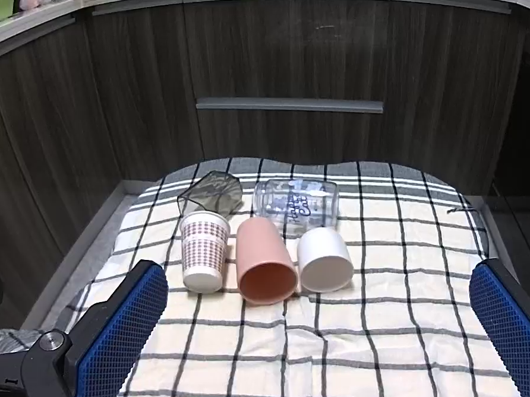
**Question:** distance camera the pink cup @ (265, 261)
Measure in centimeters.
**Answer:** It's roughly 40.2 centimeters from the lens.

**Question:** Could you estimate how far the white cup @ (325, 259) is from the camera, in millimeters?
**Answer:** 423 millimeters from the camera.

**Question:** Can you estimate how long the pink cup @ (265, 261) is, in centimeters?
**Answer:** My estimate is 11.6 centimeters.

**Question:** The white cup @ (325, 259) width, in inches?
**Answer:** Maybe 2.4 inches.

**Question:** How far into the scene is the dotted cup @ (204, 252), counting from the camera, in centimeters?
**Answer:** The camera is 43.5 centimeters from the dotted cup @ (204, 252).

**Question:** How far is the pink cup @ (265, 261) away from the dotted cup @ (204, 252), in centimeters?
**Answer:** Just about 8.9 centimeters.

